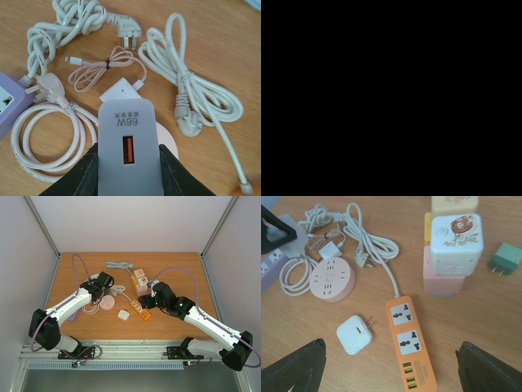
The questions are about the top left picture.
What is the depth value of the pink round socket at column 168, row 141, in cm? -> ~20.0 centimetres
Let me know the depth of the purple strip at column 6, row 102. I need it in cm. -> ~18.9 centimetres
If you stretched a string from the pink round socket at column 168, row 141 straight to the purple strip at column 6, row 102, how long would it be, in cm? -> ~20.2 centimetres
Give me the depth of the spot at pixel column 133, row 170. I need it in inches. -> ~2.8 inches
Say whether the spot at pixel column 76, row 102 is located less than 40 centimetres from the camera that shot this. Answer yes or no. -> yes
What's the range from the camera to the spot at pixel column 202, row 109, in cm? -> ~21.9 centimetres
